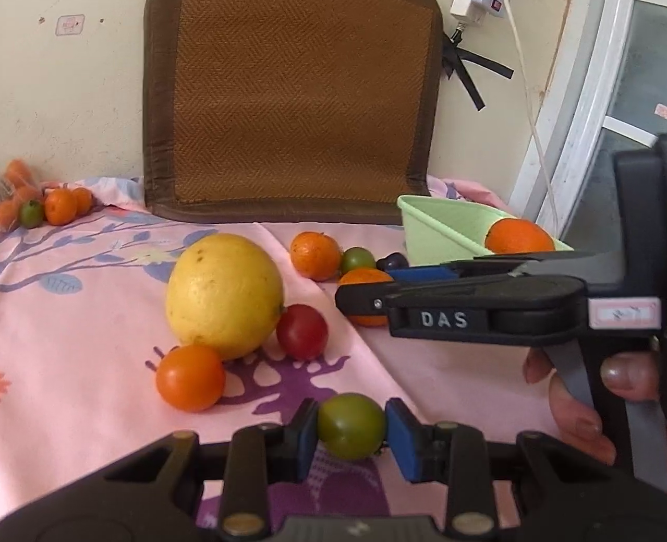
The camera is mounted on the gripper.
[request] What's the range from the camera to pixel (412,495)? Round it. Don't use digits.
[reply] Fourteen centimetres
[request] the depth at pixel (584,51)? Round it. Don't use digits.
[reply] Fifty-three centimetres
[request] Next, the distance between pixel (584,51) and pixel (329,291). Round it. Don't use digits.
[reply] Sixty-eight centimetres
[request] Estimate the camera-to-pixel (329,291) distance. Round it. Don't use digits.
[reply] Twenty-eight centimetres
